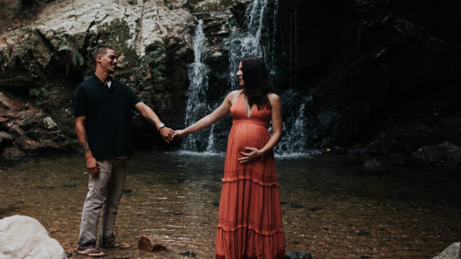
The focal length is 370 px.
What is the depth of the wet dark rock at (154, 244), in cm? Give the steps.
Endpoints: (138, 241), (166, 248)
Actual size: about 34.1 cm
Size in the image = sqrt((166 - 138)^2 + (248 - 241)^2) = 29 px
Depth = focal length * actual size / size in the image = 370 * 34.1 / 29 = 435.1 cm
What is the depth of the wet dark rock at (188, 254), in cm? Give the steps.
Endpoints: (180, 253), (195, 256)
Actual size: about 17.8 cm
Size in the image = sqrt((195 - 180)^2 + (256 - 253)^2) = 15 px
Depth = focal length * actual size / size in the image = 370 * 17.8 / 15 = 439.1 cm
